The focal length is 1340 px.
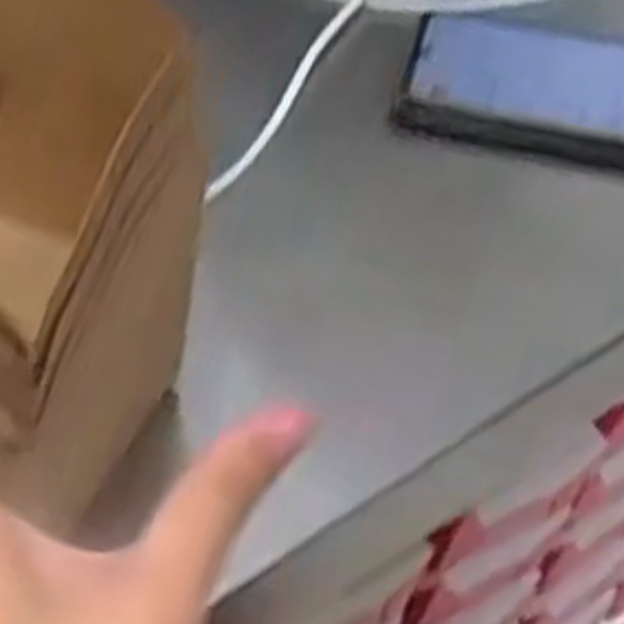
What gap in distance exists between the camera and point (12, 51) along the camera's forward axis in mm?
367

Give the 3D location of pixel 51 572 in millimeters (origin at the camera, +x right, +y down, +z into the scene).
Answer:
(-52, 52, 263)

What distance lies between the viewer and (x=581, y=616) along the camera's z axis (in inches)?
36.21

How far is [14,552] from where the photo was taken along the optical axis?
0.859ft

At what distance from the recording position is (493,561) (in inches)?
29.49

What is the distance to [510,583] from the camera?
31.36 inches

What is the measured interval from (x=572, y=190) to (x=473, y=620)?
0.330 m

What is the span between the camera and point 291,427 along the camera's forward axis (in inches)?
11.54

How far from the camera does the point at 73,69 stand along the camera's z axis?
0.370 meters

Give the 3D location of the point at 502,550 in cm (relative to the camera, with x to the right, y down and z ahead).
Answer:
(10.6, 13.3, 74.7)

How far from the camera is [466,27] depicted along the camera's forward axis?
1.945ft

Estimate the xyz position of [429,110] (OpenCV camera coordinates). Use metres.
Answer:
(0.047, -0.081, 0.552)

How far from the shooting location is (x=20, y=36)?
1.185 feet
